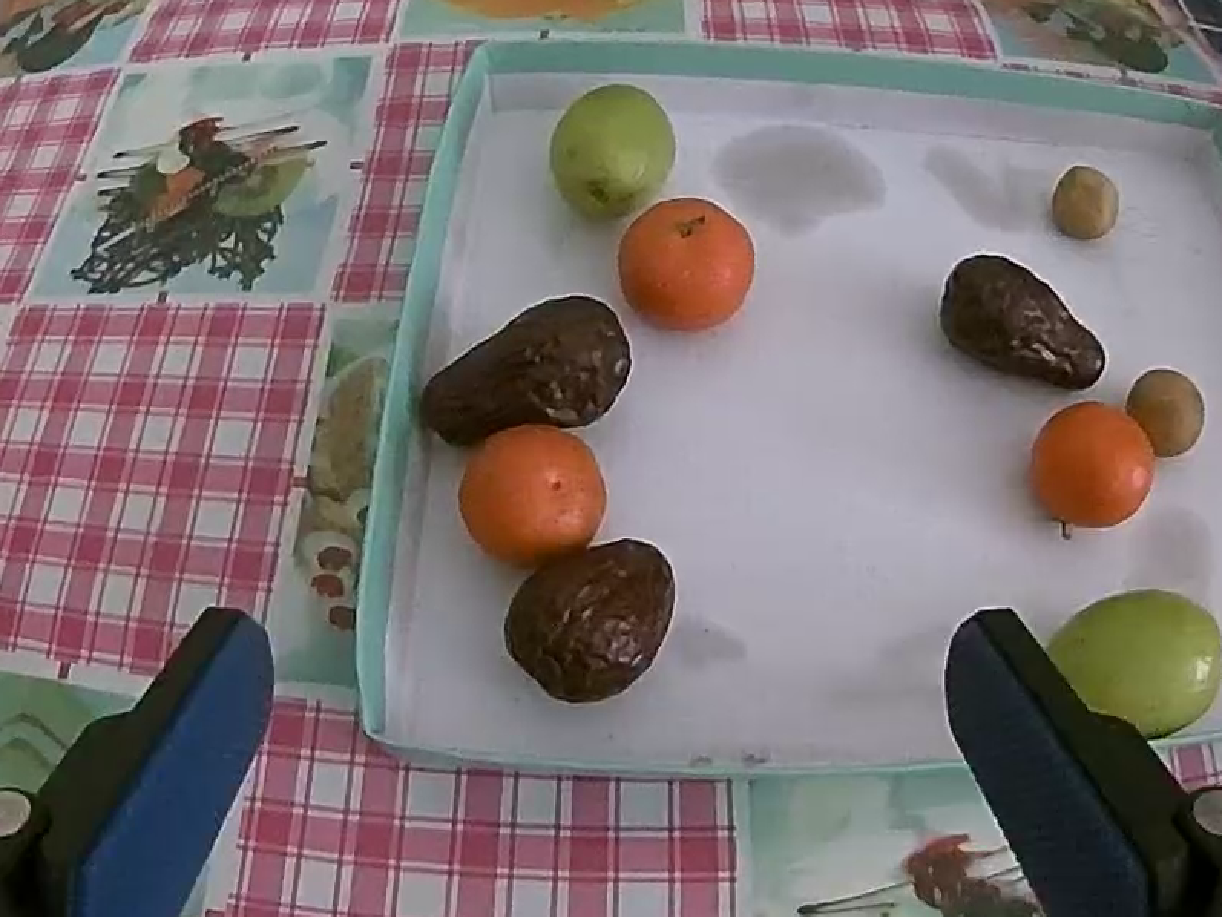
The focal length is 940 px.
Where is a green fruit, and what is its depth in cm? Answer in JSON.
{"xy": [612, 149], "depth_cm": 27.3}
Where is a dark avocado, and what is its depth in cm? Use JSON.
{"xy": [532, 371], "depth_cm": 23.7}
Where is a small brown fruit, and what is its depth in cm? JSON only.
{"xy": [1084, 203], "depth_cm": 28.5}
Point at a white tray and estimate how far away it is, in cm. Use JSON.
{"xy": [890, 488], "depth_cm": 25.0}
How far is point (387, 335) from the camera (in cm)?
28.1
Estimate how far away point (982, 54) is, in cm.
34.3
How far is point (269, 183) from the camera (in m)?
0.318
